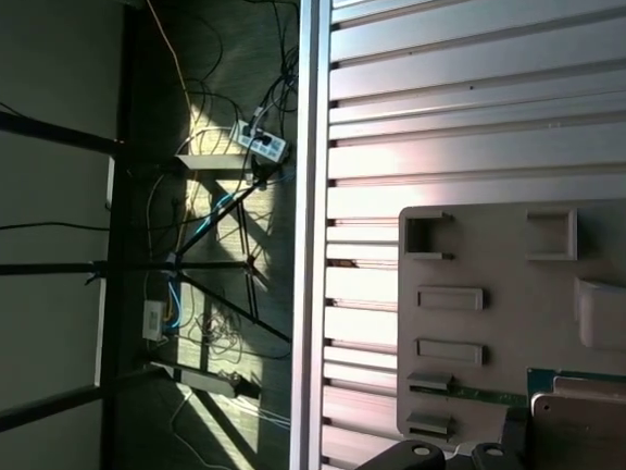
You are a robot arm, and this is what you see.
Give the pixel coordinates of a flat tan-grey plate.
x=603, y=437
What distance separates the point at x=475, y=113 from the camera in metres?
0.358
